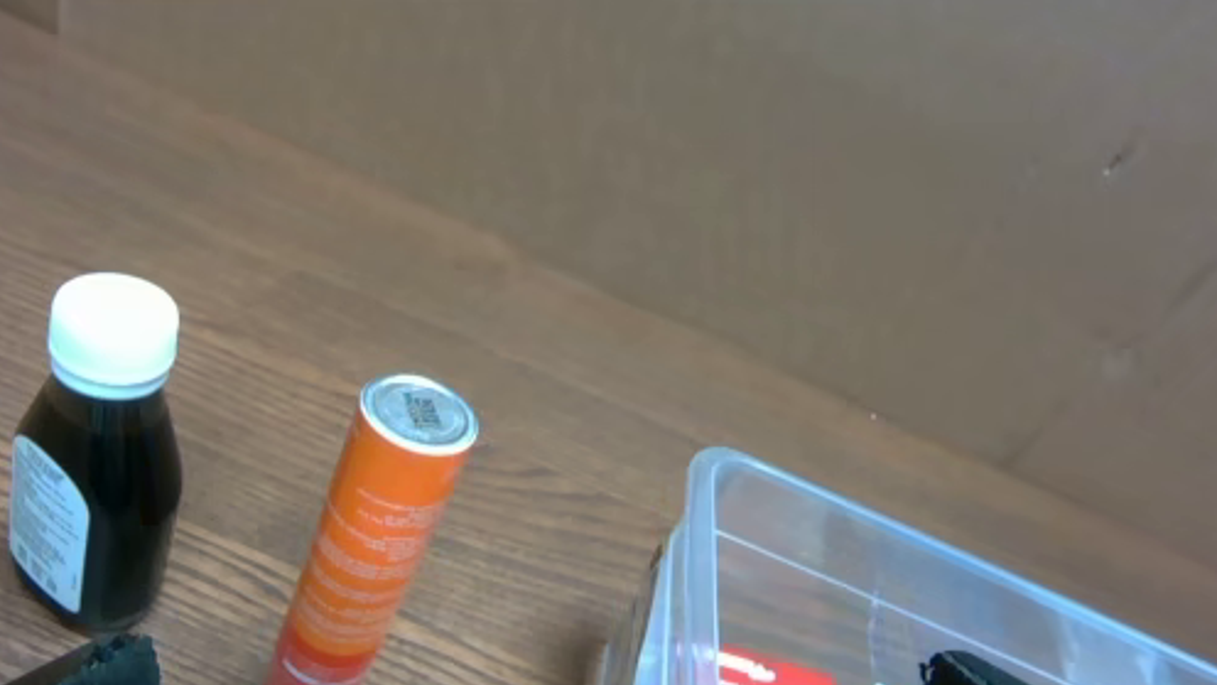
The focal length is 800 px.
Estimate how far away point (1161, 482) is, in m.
0.62
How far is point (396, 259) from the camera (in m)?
0.53
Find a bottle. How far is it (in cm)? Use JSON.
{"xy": [99, 472], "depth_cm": 21.5}
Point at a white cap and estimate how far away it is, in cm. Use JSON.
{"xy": [116, 313], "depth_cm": 20.4}
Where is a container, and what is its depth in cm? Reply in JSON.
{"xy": [791, 578], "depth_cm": 29.2}
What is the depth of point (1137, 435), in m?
0.60
